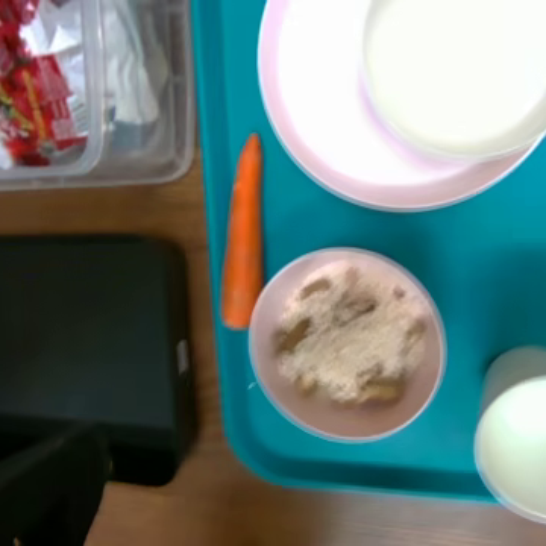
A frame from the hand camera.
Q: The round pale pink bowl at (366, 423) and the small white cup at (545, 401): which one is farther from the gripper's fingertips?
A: the round pale pink bowl
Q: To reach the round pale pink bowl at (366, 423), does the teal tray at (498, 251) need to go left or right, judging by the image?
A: left
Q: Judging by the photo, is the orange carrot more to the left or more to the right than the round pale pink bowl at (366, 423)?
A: left
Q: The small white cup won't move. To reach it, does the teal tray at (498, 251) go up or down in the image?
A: down
